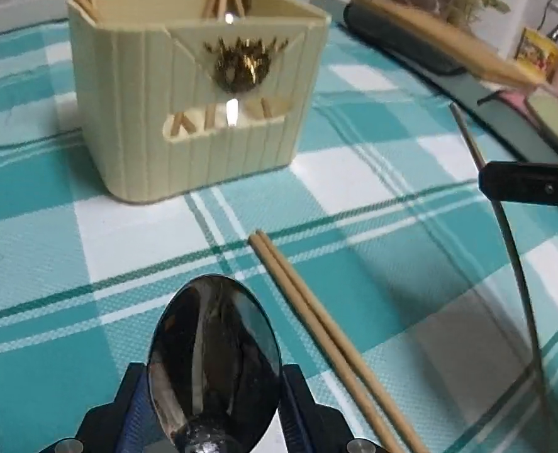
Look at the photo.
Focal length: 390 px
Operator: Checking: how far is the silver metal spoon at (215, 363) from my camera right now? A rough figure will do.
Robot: About 10 cm from the camera.
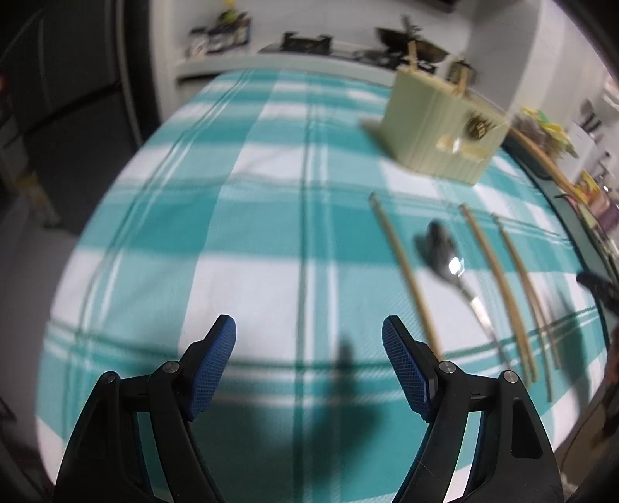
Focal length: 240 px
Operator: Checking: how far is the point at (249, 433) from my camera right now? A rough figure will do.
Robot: About 11 cm from the camera.
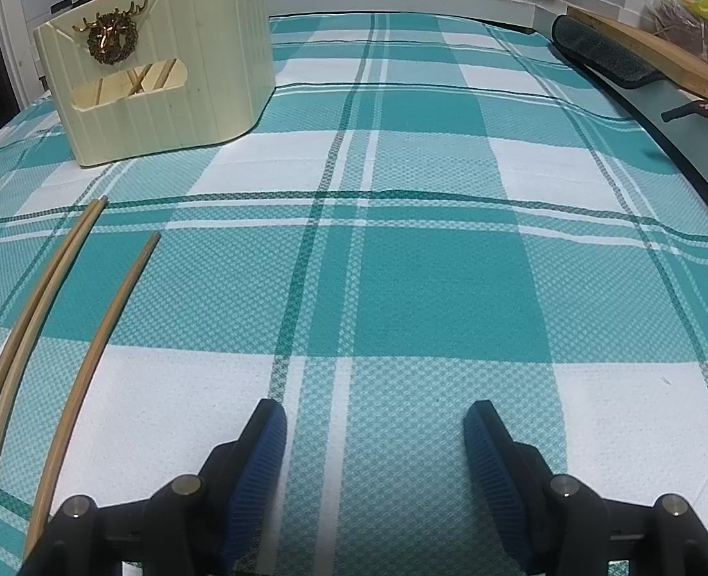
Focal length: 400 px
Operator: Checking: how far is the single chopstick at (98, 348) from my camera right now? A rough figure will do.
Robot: About 14 cm from the camera.
